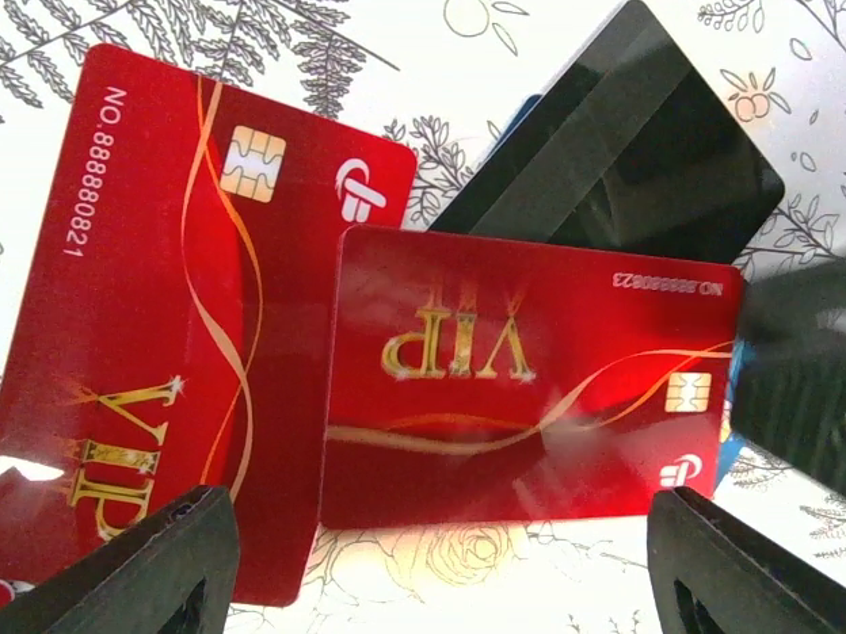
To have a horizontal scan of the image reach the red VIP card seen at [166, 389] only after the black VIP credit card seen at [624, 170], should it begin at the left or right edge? right
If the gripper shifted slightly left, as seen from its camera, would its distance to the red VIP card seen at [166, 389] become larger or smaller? smaller
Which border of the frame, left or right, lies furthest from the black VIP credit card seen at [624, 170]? left
